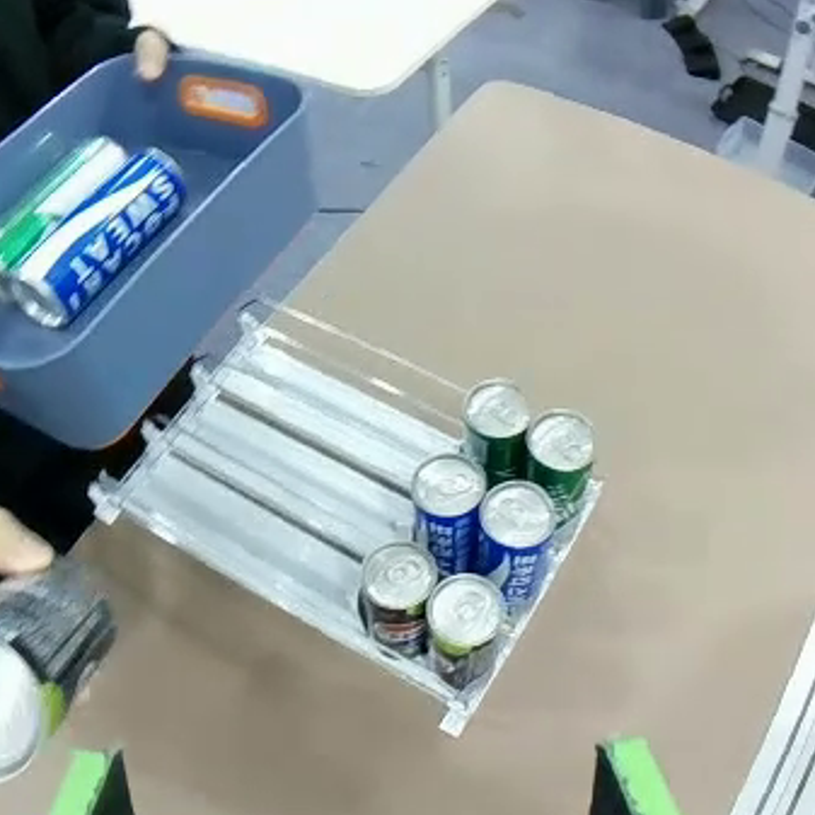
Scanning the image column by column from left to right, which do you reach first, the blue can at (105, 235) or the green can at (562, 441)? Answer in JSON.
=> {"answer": "the blue can"}
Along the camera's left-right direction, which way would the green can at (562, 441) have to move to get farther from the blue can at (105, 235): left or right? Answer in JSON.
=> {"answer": "right"}
